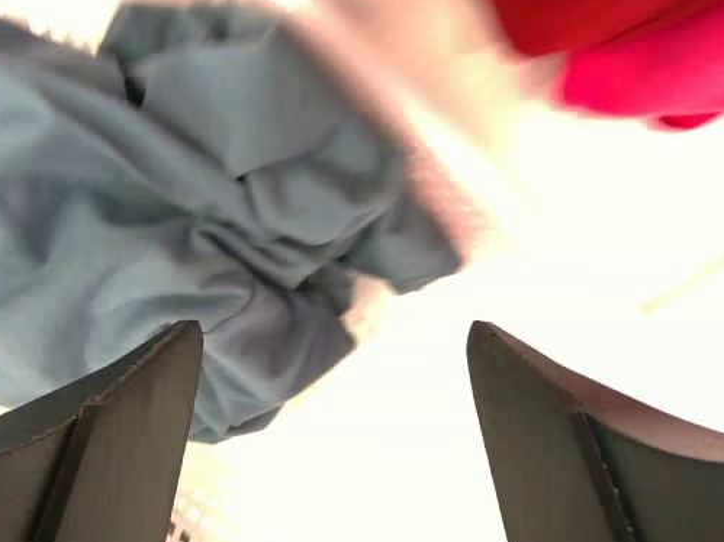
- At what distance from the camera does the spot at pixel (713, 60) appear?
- 7.3 in.
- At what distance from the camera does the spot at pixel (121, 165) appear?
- 7.3 in.
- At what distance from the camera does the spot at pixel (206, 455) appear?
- 14.0 in.
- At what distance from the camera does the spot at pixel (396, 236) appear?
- 10.0 in.
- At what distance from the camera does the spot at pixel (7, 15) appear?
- 7.4 in.
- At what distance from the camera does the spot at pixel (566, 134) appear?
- 13.5 in.
